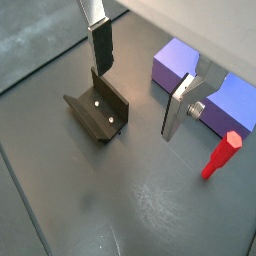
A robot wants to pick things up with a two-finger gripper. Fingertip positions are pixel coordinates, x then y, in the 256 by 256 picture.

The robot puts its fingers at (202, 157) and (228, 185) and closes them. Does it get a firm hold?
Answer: No

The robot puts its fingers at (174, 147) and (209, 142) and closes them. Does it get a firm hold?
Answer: No

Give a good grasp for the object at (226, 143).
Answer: [[211, 139], [235, 166]]

